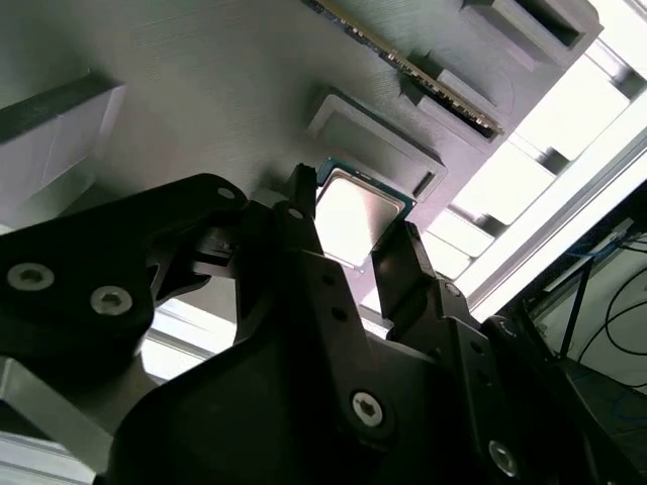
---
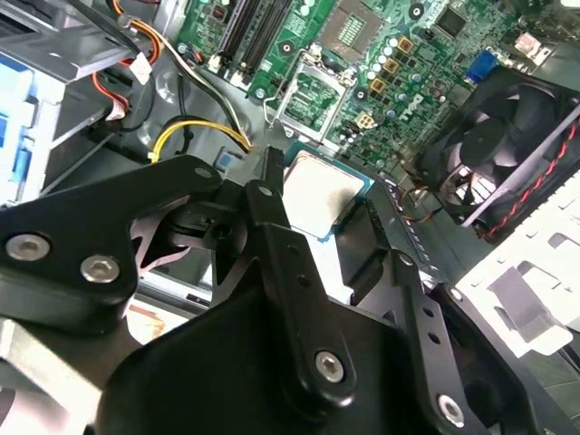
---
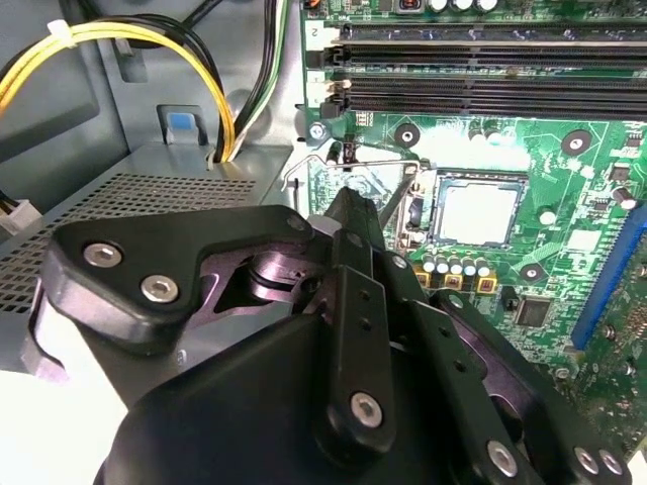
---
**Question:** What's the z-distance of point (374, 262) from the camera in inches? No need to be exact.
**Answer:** 5 in.

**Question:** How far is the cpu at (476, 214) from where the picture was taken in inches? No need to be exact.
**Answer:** 8 in.

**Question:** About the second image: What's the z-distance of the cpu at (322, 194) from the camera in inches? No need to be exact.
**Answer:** 6 in.

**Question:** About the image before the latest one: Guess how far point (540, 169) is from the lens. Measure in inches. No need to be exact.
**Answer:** 8 in.

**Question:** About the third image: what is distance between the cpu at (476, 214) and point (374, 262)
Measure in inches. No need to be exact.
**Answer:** 4 in.

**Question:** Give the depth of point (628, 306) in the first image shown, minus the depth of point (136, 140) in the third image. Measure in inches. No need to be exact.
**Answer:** 37 in.

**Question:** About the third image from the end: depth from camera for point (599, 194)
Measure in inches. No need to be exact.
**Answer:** 7 in.

